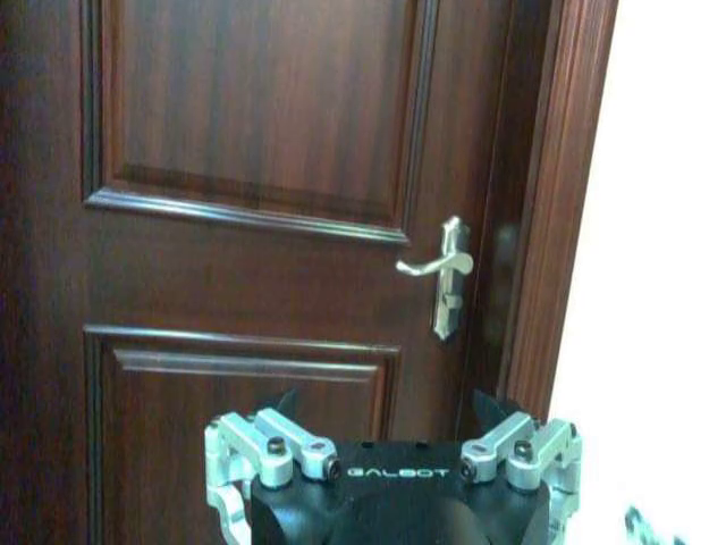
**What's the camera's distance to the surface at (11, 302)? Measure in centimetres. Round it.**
50 cm

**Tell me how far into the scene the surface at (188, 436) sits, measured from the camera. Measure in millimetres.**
579 mm

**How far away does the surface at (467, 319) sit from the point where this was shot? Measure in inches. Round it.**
24 in

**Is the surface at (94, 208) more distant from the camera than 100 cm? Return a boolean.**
false

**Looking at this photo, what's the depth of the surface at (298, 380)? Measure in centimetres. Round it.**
60 cm

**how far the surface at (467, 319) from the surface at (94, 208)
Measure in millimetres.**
567 mm

